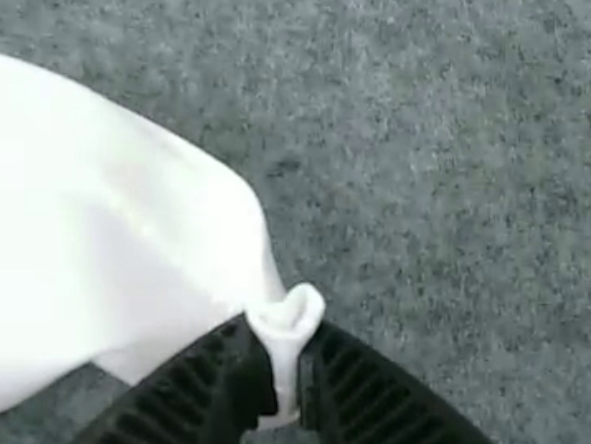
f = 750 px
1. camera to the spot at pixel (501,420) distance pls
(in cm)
17.2 centimetres from the camera.
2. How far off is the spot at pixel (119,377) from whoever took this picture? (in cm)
14.8 centimetres from the camera.
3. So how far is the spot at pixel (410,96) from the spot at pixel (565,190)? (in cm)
The distance is about 4.8 centimetres.
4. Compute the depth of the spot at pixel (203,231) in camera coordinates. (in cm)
Estimated at 15.0 centimetres.
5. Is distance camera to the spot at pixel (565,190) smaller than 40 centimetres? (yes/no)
Yes
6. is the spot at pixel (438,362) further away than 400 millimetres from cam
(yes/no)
No
